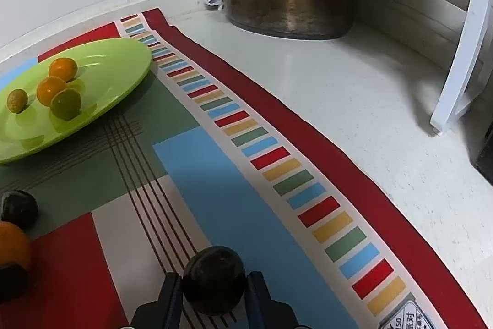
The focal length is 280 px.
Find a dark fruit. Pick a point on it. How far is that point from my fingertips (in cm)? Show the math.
Where the fingertips would meet: pixel (216, 282), depth: about 12.9 cm
Dark fruit: pixel (214, 280), depth: about 10.8 cm
Forward = object depth - fingertip depth = 10.8 - 12.9 = -2.1 cm
Right of the fingertips: about -0.1 cm
Down from the fingertips: about -0.7 cm
Distance = sqrt(forward^2 + right^2 + down^2) = sqrt((-2.1)^2 + (-0.1)^2 + (-0.7)^2) = 2.2 cm
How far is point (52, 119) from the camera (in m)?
0.226
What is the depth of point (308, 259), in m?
0.135
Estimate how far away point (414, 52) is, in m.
0.291
